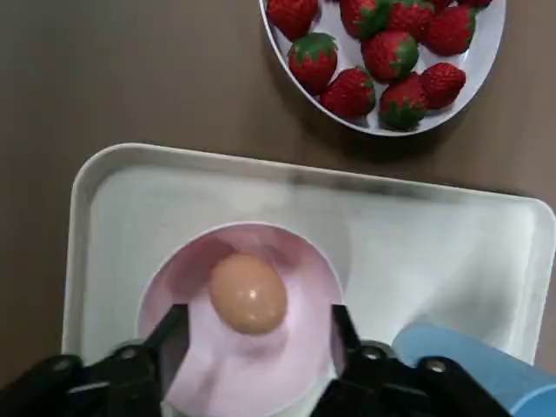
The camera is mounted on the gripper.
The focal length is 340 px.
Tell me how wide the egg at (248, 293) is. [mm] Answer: 46
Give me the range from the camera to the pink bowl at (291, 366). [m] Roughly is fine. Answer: 0.23
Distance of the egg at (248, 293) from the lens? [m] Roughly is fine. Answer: 0.17
